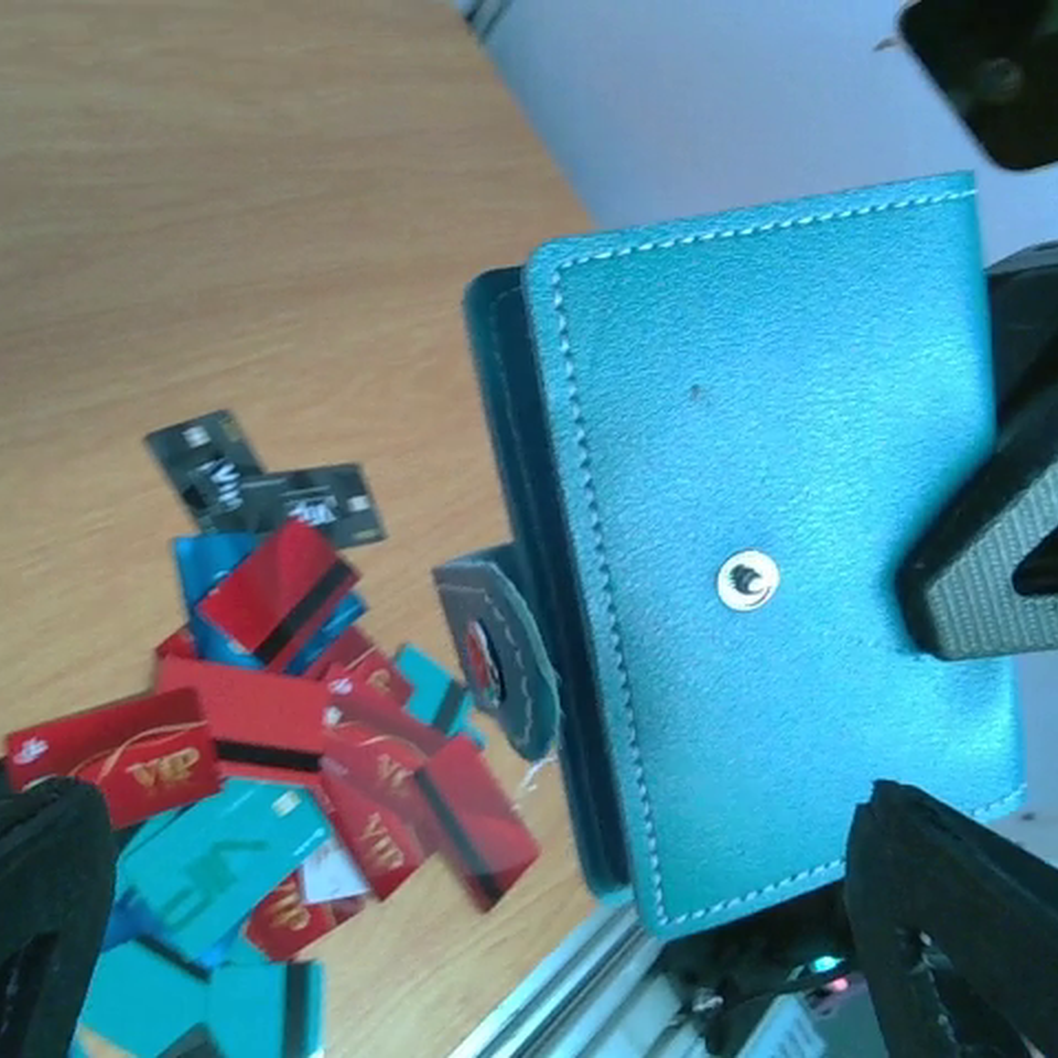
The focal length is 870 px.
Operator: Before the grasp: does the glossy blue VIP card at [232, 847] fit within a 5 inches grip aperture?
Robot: yep
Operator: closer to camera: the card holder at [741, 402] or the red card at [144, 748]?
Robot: the card holder
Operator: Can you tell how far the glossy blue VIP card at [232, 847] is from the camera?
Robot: roughly 40.4 centimeters
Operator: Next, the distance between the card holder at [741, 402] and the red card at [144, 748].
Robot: roughly 36.0 centimeters
